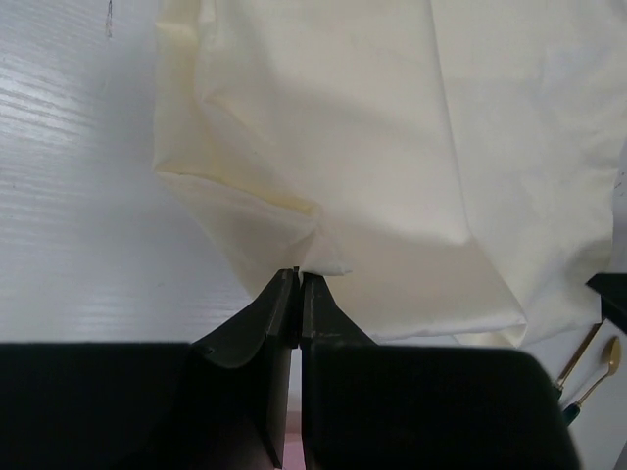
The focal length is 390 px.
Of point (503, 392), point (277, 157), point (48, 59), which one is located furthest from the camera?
point (277, 157)

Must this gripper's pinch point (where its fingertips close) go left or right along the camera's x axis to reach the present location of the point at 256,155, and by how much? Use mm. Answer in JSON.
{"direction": "left", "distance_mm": 23}

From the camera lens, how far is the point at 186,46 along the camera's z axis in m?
0.17

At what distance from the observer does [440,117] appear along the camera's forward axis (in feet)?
0.79

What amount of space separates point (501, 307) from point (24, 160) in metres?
0.30

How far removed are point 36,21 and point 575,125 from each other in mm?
353

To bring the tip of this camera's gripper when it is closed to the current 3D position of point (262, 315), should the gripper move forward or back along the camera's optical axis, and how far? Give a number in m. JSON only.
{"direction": "back", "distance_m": 0.051}

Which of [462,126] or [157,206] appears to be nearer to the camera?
[157,206]

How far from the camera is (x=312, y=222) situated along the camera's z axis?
166 mm

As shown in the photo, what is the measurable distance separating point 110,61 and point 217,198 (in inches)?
2.84

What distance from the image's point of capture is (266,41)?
18.1 centimetres

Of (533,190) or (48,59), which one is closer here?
(48,59)

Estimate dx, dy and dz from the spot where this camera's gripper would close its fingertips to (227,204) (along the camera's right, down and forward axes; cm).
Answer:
(-3.4, -3.3, 3.0)

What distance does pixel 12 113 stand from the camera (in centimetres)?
15.2

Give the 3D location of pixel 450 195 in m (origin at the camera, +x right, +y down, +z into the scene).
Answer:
(0.093, -0.029, 0.260)

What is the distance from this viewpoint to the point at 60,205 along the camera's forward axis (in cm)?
16.7

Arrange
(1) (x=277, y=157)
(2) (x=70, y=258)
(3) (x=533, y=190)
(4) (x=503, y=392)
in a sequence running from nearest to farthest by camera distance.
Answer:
1. (4) (x=503, y=392)
2. (2) (x=70, y=258)
3. (1) (x=277, y=157)
4. (3) (x=533, y=190)

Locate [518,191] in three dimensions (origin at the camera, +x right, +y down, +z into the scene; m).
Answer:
(0.158, -0.036, 0.294)

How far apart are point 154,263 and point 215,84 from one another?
92 mm

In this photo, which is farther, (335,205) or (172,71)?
(335,205)

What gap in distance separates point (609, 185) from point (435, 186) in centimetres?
20.9

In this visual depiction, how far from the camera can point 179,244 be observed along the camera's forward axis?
7.65 inches

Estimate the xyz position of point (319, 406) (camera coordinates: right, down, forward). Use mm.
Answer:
(1, 13, 31)

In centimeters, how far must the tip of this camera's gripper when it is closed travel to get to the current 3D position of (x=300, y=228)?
2.6

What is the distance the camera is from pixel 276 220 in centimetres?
17.0

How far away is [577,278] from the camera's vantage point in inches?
13.44

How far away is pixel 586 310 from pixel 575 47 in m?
0.23
